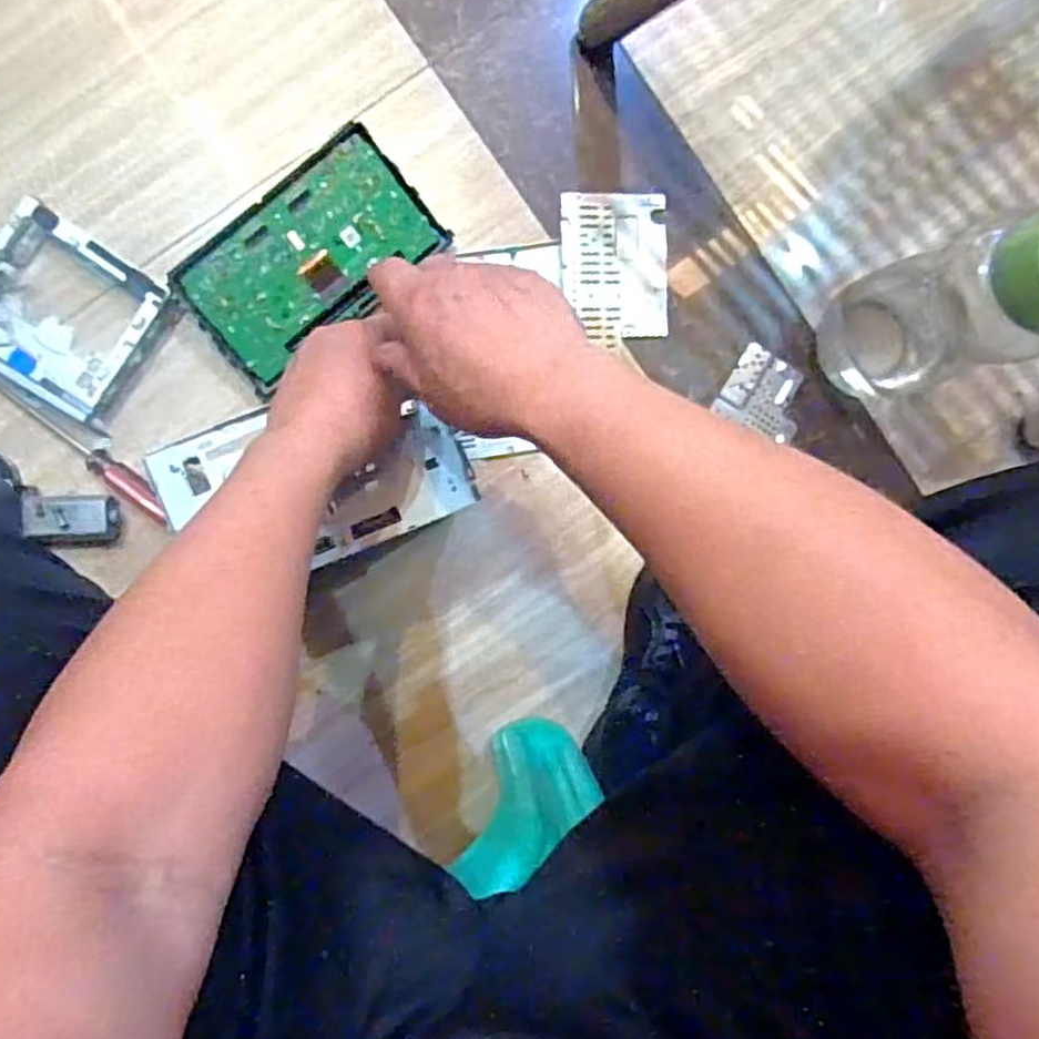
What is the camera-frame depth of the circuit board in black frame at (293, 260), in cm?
64.3
